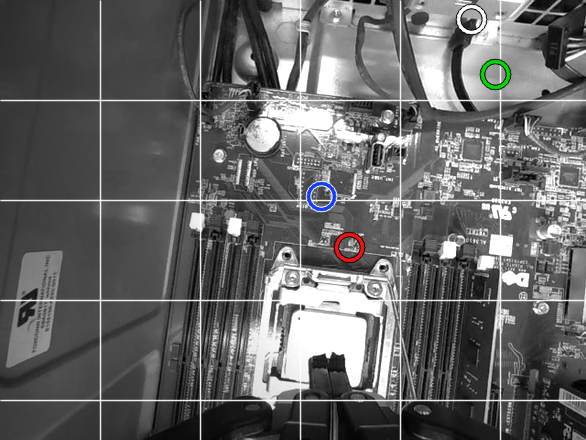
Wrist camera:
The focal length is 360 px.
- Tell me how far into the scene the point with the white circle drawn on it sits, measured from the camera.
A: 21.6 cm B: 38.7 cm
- A: 21.6 cm
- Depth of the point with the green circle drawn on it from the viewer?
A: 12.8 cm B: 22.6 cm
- B: 22.6 cm
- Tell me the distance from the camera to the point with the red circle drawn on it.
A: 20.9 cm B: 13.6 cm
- A: 20.9 cm
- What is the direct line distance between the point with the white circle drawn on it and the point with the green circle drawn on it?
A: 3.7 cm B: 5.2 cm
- A: 3.7 cm
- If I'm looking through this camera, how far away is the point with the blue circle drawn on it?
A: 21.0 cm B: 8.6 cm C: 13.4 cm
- A: 21.0 cm
